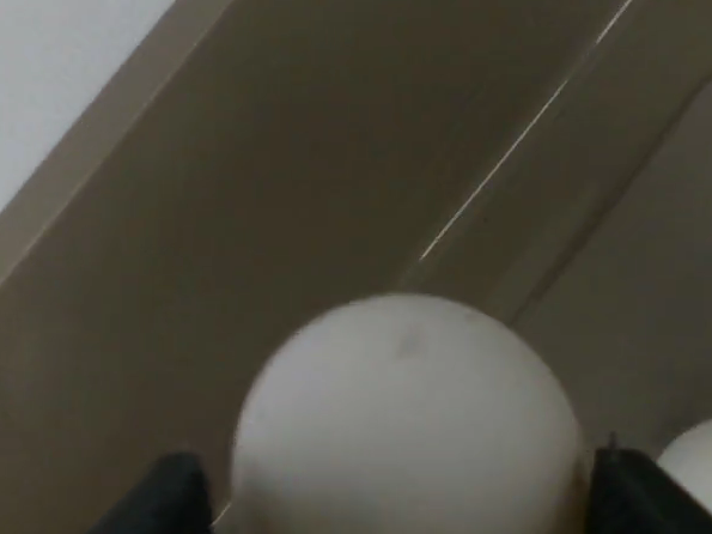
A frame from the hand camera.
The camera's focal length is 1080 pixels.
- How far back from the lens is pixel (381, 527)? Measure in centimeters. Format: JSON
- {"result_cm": 10.6}
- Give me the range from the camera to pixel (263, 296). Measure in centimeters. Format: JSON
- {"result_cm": 25.6}
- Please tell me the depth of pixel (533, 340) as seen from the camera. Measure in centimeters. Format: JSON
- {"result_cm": 26.6}
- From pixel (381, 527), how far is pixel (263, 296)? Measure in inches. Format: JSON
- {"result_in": 6.1}
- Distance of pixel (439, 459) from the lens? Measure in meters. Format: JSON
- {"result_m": 0.106}
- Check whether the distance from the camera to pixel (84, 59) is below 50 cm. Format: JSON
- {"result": true}
